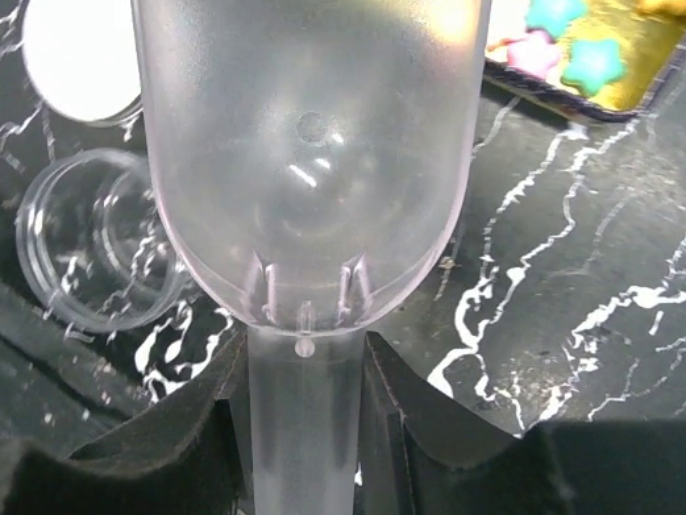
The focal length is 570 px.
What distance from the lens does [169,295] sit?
0.310 meters

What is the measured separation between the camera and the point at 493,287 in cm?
27.4

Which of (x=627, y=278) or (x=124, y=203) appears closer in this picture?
(x=627, y=278)

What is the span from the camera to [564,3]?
9.20 inches

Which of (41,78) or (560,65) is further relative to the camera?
(41,78)

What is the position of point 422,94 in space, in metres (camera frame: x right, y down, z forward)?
(0.013, -0.028, 0.098)

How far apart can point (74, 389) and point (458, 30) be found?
34.1 cm

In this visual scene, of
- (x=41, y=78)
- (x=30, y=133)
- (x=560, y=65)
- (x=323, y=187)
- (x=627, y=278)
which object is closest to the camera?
(x=323, y=187)

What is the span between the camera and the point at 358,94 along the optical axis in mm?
96

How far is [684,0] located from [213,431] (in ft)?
0.792

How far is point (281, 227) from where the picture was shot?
0.107 metres

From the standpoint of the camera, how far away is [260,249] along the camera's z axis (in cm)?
10.9

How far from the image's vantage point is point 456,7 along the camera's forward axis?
93 mm

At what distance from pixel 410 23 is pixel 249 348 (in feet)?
0.237

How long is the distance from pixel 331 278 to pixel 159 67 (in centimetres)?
5.0

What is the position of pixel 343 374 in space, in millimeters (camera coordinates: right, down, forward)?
(0, 25, 121)

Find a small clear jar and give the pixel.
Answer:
(91,253)

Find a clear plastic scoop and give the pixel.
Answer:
(308,128)

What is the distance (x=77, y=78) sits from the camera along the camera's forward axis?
0.971ft
